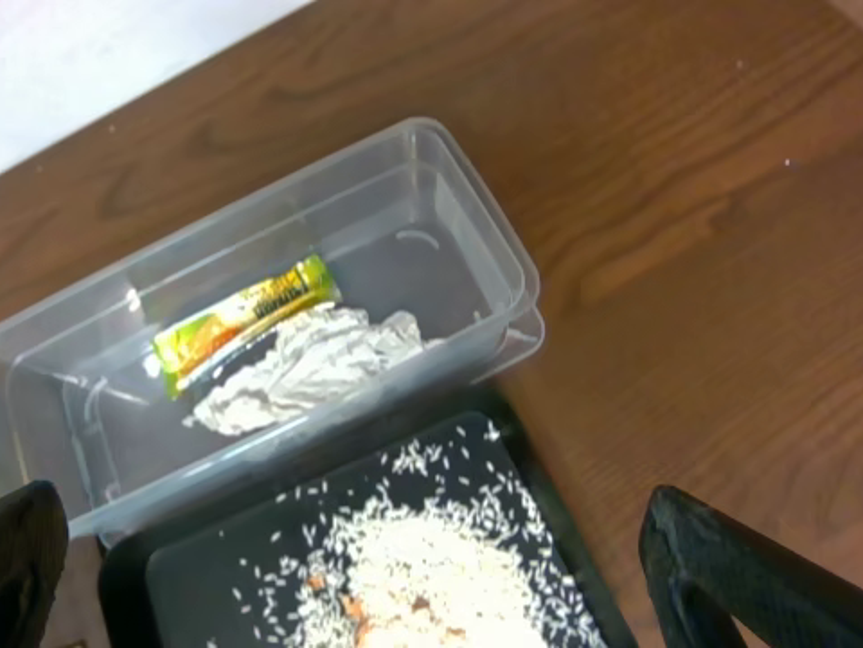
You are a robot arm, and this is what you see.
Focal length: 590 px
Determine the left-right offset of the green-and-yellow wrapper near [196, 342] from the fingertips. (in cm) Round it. left: 10
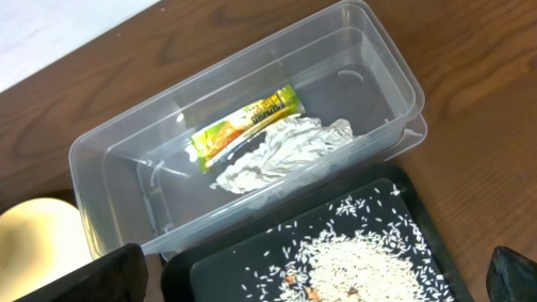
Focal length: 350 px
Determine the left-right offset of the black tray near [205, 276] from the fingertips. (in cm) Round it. left: 12
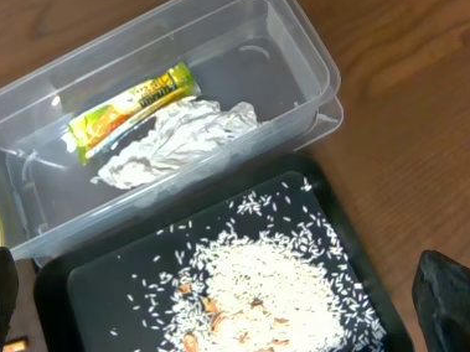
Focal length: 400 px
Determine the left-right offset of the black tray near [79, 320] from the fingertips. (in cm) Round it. left: 12
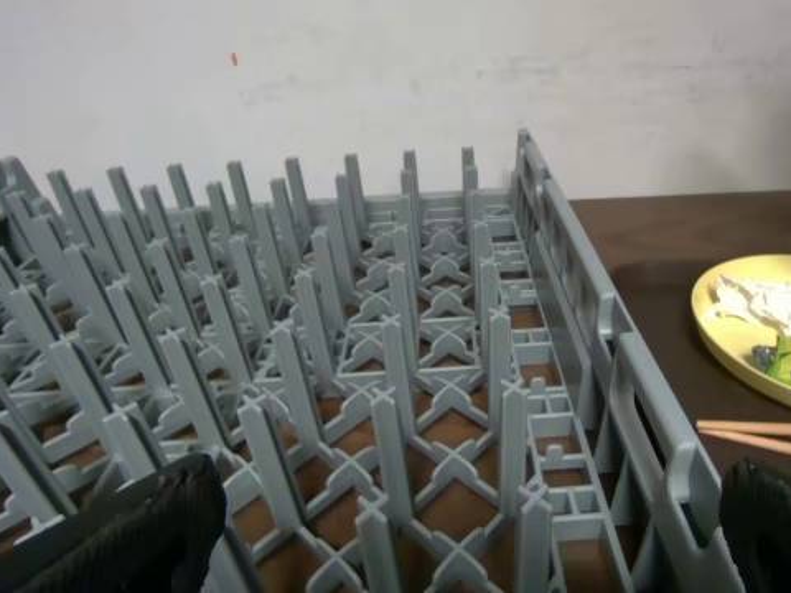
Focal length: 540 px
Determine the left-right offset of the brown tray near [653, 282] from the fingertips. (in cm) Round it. right: 16
